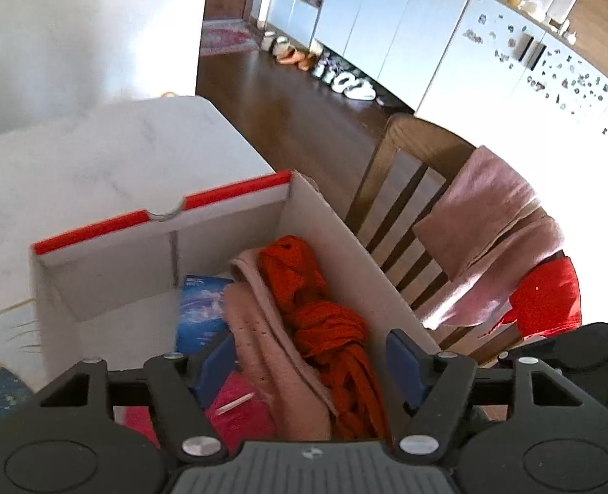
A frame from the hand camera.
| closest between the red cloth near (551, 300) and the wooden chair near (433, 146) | the red cloth |
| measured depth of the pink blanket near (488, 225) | 21.6 inches |
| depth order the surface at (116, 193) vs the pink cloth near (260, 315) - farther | the surface at (116, 193) |
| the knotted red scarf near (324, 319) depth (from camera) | 10.2 inches |
